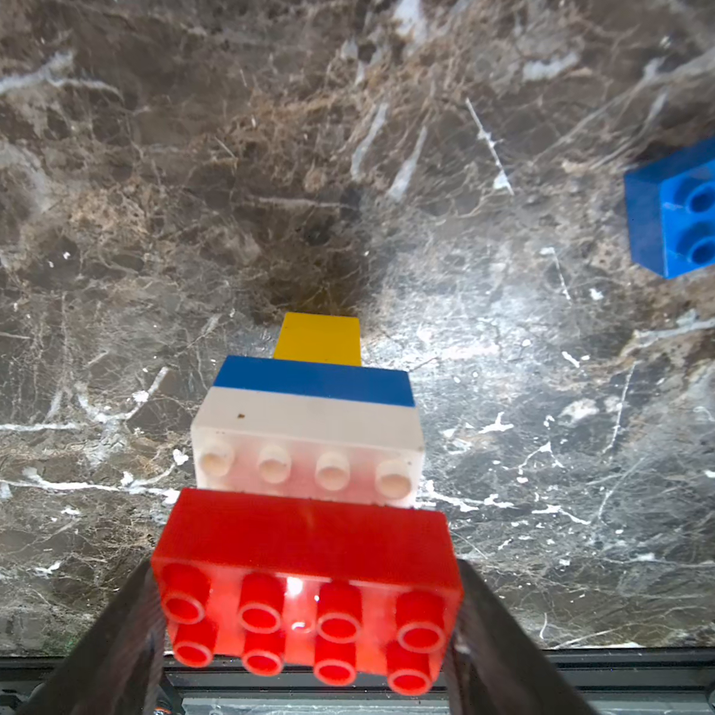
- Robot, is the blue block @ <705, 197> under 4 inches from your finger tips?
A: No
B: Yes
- A
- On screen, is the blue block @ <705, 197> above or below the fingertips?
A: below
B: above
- B
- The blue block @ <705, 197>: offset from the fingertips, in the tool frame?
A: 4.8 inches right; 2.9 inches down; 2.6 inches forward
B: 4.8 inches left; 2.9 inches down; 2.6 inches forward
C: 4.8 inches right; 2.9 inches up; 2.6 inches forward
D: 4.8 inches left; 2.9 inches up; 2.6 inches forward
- C
